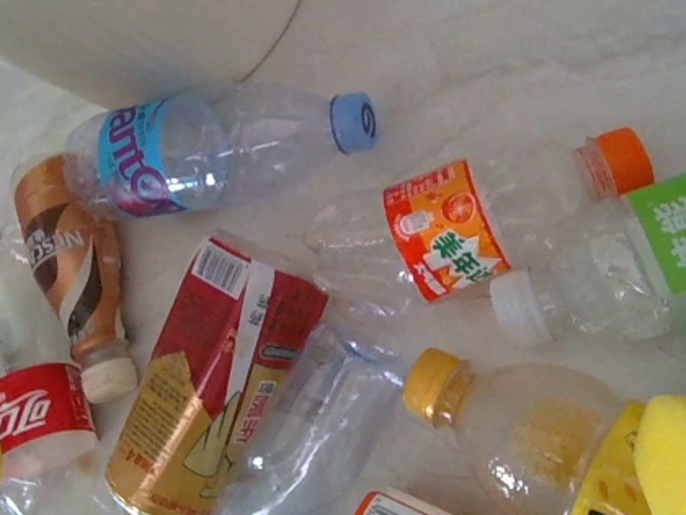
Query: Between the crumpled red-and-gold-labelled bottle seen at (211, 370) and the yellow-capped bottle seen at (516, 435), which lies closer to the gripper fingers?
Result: Pretty sure it's the yellow-capped bottle.
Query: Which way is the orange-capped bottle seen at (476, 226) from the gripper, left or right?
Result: Right, I think.
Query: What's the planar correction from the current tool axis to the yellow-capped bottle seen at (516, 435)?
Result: The in-plane displacement from the gripper axis to the yellow-capped bottle seen at (516, 435) amounts to 7.9 cm to the right and 11.8 cm down.
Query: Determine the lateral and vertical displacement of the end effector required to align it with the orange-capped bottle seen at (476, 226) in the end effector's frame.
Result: Go 7.1 cm to the right and 6.1 cm down.
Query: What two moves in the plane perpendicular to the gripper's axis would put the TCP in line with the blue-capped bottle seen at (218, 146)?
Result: To center the blue-capped bottle seen at (218, 146) on the tool axis, the gripper moves 5.1 cm to the left and 6.2 cm down.
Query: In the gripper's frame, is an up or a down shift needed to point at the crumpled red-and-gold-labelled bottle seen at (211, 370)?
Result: You'd move down.
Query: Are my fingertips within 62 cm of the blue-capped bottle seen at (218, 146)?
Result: Yes.
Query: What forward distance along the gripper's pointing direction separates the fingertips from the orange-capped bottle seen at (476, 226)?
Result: I'd say 17.1 cm.
